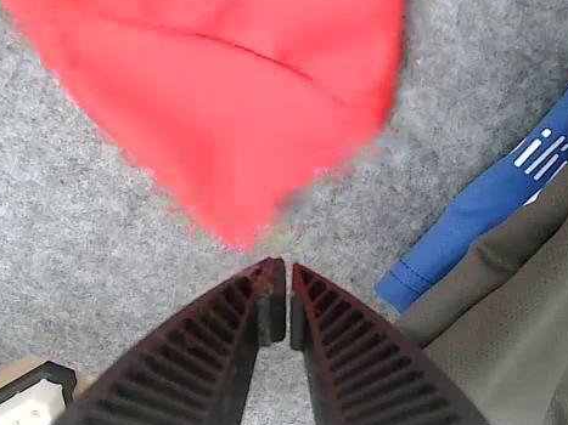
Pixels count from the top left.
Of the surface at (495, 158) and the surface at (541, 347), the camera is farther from the surface at (495, 158).
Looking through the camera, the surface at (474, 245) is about 196mm away.
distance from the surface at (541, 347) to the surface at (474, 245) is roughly 42mm
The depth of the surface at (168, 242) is 246mm.
